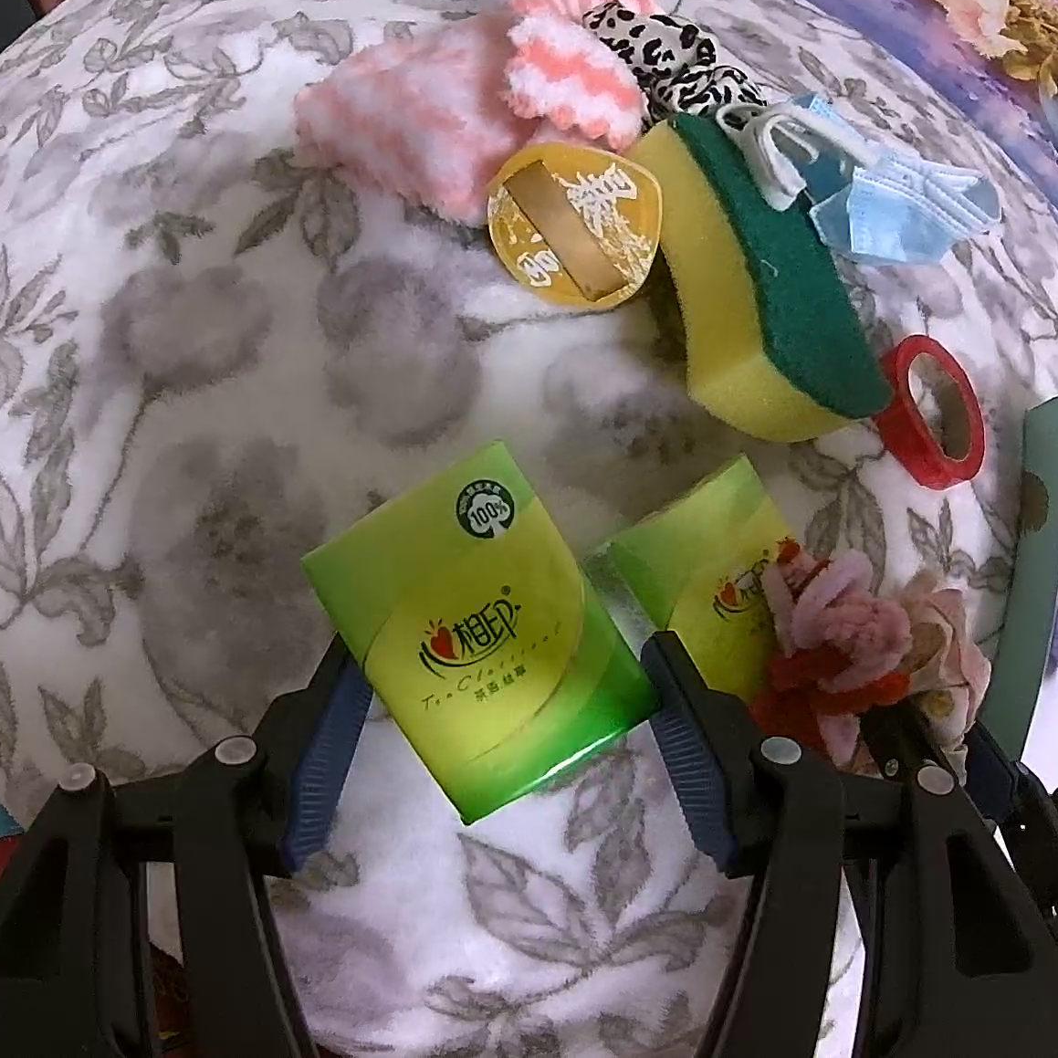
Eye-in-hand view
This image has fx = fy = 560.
Is the green tissue pack broader than 0.027 m? (Y/N) Y.
From the camera's view, to reach the green tissue pack, which way must the leopard-print scrunchie travel horizontally? left
If the robot picked up the yellow disc, which way would it have to carry it in the image to reach the green tissue pack, down or up? down
Up or down: where is the yellow disc in the image relative to the leopard-print scrunchie? down
